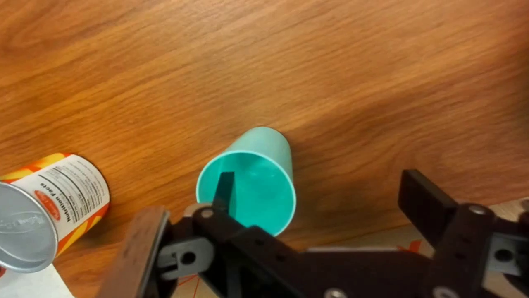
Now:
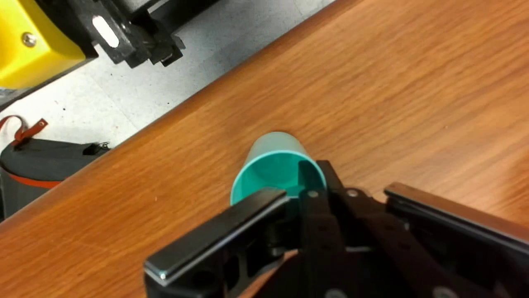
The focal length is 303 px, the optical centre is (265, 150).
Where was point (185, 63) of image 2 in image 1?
out of view
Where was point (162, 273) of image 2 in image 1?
on the gripper
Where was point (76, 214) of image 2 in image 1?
out of view
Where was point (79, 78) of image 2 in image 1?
out of view
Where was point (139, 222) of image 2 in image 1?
out of view
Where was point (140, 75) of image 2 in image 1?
out of view
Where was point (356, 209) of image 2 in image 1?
on the gripper
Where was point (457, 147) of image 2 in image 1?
out of view
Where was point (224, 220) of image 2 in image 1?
on the gripper
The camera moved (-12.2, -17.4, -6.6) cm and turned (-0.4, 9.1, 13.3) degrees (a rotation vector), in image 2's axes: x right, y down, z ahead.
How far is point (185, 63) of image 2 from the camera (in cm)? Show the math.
In image 1: out of view, so can't triangulate
Depth ≈ 91.4 cm
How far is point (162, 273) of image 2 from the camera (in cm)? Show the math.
In image 1: it moves with the camera, so can't triangulate
Depth ≈ 8.3 cm
